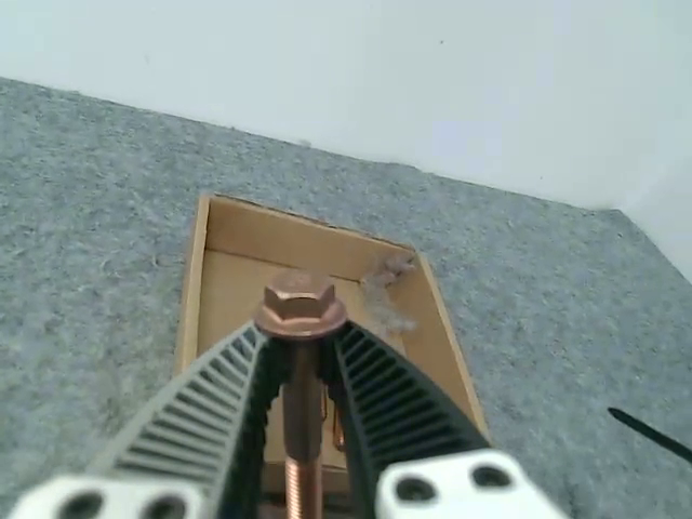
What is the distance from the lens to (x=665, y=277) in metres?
0.616

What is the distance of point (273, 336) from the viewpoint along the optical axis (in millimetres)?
110

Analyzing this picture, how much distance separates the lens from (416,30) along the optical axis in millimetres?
427

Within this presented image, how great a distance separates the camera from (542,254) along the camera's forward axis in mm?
516

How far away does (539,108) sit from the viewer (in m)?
0.533

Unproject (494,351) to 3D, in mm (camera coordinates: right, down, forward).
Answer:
(109, 66, 355)

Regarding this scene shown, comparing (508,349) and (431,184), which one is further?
(431,184)

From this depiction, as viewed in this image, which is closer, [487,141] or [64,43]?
[64,43]

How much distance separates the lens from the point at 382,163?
1.719 feet

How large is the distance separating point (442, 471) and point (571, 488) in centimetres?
26.4

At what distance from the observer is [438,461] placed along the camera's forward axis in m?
0.076

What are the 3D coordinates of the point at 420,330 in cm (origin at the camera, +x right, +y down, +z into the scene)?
(4.8, 4.4, 31.2)

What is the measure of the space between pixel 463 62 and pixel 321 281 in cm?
41.9

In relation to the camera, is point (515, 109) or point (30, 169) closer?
point (30, 169)

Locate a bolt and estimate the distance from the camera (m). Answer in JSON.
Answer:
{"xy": [294, 308], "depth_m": 0.107}

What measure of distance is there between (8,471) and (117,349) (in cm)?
6.8

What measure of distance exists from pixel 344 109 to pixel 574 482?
0.351m

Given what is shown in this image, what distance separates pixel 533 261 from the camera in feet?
1.629
